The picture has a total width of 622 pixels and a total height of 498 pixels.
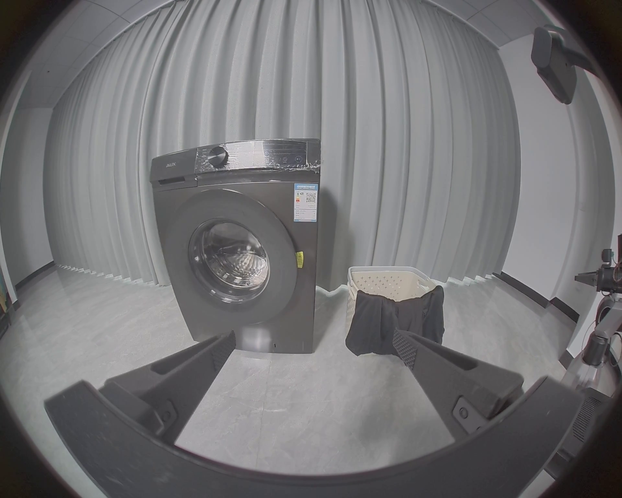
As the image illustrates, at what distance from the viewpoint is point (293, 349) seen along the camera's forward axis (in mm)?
679

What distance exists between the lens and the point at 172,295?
1.036 metres

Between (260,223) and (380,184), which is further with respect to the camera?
(380,184)

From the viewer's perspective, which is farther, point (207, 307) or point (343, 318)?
point (343, 318)

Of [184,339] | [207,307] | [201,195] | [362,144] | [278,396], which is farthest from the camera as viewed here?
[362,144]

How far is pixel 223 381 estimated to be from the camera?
532 mm

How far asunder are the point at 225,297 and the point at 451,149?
5.409 feet

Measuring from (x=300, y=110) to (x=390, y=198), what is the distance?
0.794 m

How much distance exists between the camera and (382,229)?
1.123 metres

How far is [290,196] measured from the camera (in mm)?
473

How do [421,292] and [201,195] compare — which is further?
[421,292]

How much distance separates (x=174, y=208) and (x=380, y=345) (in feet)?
2.982

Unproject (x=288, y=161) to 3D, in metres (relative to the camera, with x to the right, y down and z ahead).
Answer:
(-0.060, -0.244, 0.435)

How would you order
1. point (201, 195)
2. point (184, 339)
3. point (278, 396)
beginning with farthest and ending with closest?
point (184, 339) > point (278, 396) > point (201, 195)

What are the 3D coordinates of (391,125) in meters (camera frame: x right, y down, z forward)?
(0.533, -0.807, 0.886)

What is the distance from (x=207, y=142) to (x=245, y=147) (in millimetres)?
700

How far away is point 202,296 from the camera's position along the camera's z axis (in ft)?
1.928

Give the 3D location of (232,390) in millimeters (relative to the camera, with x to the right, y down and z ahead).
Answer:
(-308, 557, 505)

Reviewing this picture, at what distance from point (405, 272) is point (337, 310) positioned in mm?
471

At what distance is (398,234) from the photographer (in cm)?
110.2

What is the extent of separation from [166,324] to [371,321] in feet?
3.675

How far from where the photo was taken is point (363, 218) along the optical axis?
1070 mm

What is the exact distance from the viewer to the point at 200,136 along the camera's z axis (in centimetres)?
84.3
